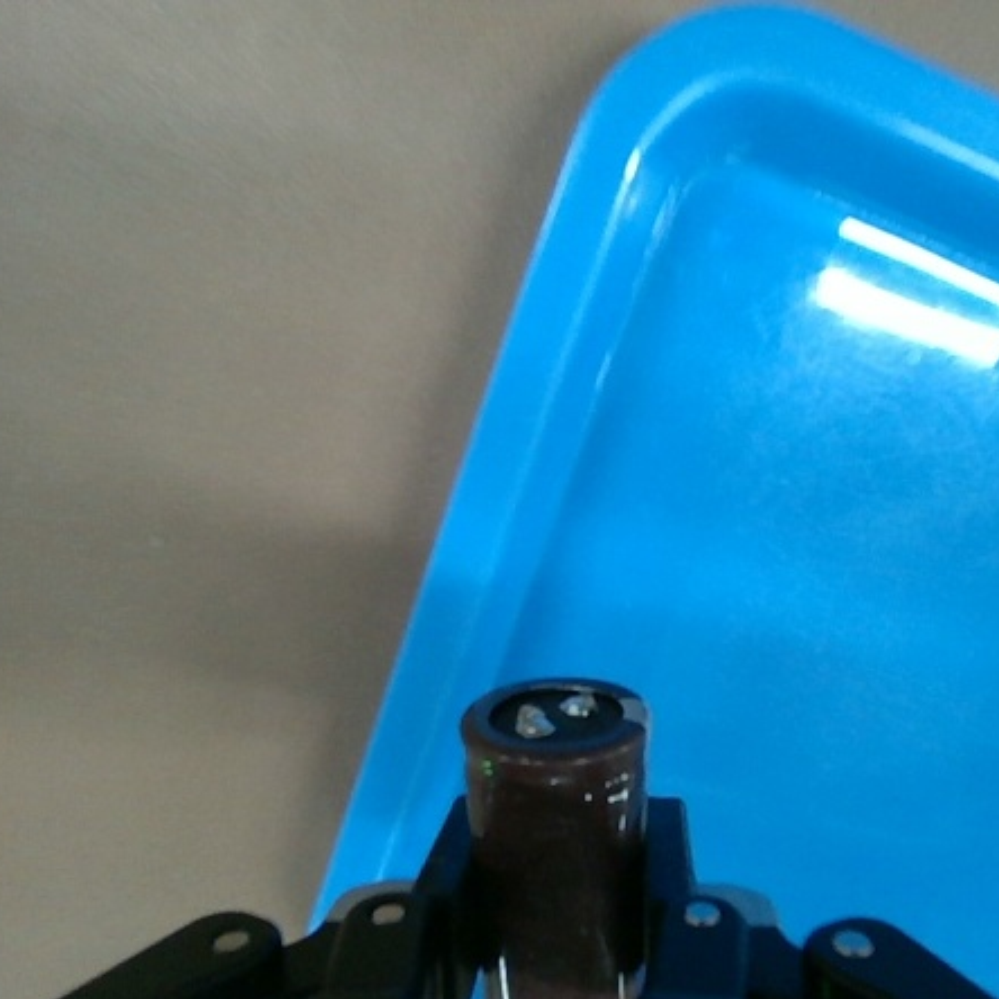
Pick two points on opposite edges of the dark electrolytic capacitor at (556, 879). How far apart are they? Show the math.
Real span ~ 2.4 cm
Endpoints: (480, 879), (640, 879)
Span in the image = 640 - 480 = 160 px
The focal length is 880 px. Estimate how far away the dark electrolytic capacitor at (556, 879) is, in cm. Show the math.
Distance from the camera = focal length * real span / span in the image = 880 * 2.4 / 160 = 13.2 cm
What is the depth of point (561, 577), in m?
0.215
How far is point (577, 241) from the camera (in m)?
0.162
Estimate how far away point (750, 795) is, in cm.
24.0
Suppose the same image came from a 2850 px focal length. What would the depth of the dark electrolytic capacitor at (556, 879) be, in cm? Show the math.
Distance from the camera = focal length * real span / span in the image = 2850 * 2.4 / 160 = 42.8 cm
